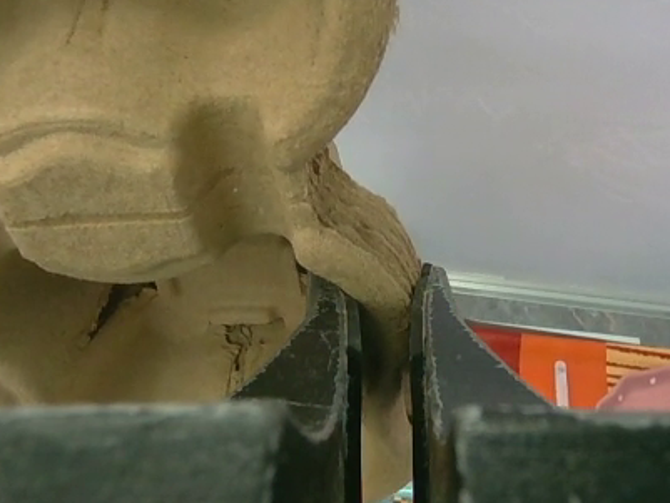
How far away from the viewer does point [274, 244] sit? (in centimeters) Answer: 14.7 centimeters
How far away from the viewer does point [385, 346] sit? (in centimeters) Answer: 12.4 centimeters
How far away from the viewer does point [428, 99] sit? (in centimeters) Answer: 69.5 centimeters
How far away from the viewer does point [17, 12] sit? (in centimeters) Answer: 11.2 centimeters
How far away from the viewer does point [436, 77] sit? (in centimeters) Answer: 67.5 centimeters
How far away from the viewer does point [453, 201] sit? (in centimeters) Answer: 78.4 centimeters
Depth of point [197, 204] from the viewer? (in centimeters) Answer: 10.8 centimeters
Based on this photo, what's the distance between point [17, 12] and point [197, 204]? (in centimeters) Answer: 4.5 centimeters
